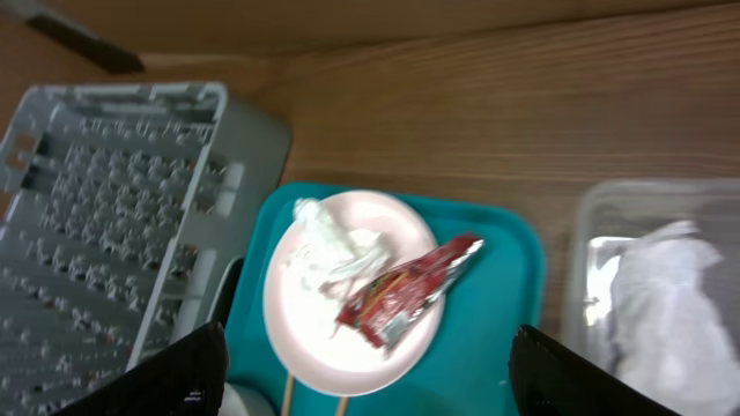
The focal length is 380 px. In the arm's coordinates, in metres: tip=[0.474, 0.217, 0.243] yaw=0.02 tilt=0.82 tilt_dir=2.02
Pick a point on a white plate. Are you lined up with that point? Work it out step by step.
White plate: pixel (338, 364)
Going straight down, the gripper lands at: (489, 328)
Error right in the image ≈ -0.136 m
Error up in the image ≈ -0.033 m
Image right, in the arm's axes = (cos(yaw), sin(yaw)) = (cos(0.02), sin(0.02)) = (1.000, 0.020)
Image up, in the arm's axes = (-sin(yaw), cos(yaw)) = (-0.020, 1.000)
Move = error right * image right + error up * image up = -0.136 * (1.000, 0.020) + (-0.033) * (-0.020, 1.000) = (-0.135, -0.036) m
Target = tip + move = (0.474, 0.217) + (-0.135, -0.036) = (0.339, 0.181) m
Distance to move = sqrt((-0.135)^2 + (-0.036)^2) = 0.140 m
Lined up (within 0.02 m)? 0.140 >= 0.02, so no
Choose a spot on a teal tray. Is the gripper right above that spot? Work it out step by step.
Teal tray: pixel (456, 383)
Going straight down, the gripper lands at: (489, 328)
Error right in the image ≈ -0.030 m
Error up in the image ≈ -0.044 m
Image right, in the arm's axes = (cos(yaw), sin(yaw)) = (cos(0.02), sin(0.02)) = (1.000, 0.020)
Image up, in the arm's axes = (-sin(yaw), cos(yaw)) = (-0.020, 1.000)
Move = error right * image right + error up * image up = -0.030 * (1.000, 0.020) + (-0.044) * (-0.020, 1.000) = (-0.029, -0.045) m
Target = tip + move = (0.474, 0.217) + (-0.029, -0.045) = (0.445, 0.172) m
Distance to move = sqrt((-0.029)^2 + (-0.045)^2) = 0.054 m
Lined up (within 0.02 m)? 0.054 >= 0.02, so no
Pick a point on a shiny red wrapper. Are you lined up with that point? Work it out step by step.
Shiny red wrapper: pixel (382, 311)
Going straight down, the gripper lands at: (489, 328)
Error right in the image ≈ -0.082 m
Error up in the image ≈ 0.013 m
Image right, in the arm's axes = (cos(yaw), sin(yaw)) = (cos(0.02), sin(0.02)) = (1.000, 0.020)
Image up, in the arm's axes = (-sin(yaw), cos(yaw)) = (-0.020, 1.000)
Move = error right * image right + error up * image up = -0.082 * (1.000, 0.020) + 0.013 * (-0.020, 1.000) = (-0.082, 0.011) m
Target = tip + move = (0.474, 0.217) + (-0.082, 0.011) = (0.392, 0.228) m
Distance to move = sqrt((-0.082)^2 + 0.011^2) = 0.083 m
Lined up (within 0.02 m)? 0.083 >= 0.02, so no
